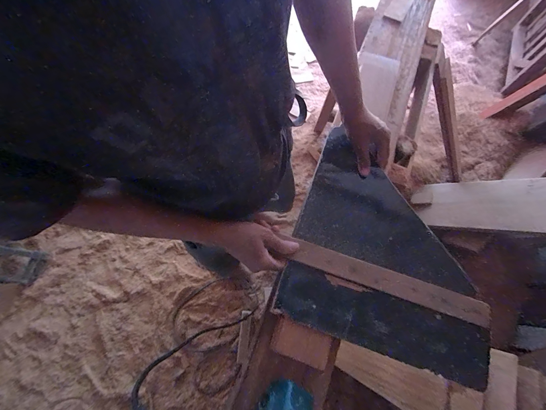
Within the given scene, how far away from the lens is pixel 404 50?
0.685 metres

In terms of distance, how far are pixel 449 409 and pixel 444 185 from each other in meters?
0.820

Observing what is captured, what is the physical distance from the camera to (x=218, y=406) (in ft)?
3.221

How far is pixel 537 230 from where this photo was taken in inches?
31.11

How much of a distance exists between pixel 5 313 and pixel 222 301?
927mm

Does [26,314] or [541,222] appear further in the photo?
[26,314]

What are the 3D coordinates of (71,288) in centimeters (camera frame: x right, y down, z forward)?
(-88.8, 36.9, 114.6)

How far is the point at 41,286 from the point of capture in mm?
1139

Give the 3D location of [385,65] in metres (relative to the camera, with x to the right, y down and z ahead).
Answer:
(0.282, -0.348, 0.647)

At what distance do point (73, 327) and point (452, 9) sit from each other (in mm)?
2669

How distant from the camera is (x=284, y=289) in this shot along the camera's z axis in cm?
45.0

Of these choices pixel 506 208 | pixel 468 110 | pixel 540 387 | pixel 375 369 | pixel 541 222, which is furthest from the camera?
pixel 468 110

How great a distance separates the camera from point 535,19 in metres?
1.359

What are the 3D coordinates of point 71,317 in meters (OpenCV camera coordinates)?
(-0.856, 0.480, 1.105)

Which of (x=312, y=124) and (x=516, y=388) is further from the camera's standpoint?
(x=312, y=124)

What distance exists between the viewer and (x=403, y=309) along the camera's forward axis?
44.1cm

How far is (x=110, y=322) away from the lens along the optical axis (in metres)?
1.107

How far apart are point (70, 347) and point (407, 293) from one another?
1.315 metres

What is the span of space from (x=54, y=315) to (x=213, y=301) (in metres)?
0.673

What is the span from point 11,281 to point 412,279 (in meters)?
1.542

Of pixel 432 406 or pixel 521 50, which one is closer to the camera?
pixel 432 406

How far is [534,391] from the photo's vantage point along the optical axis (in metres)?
0.482

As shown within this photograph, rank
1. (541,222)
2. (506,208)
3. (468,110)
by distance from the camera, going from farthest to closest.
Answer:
(468,110)
(506,208)
(541,222)
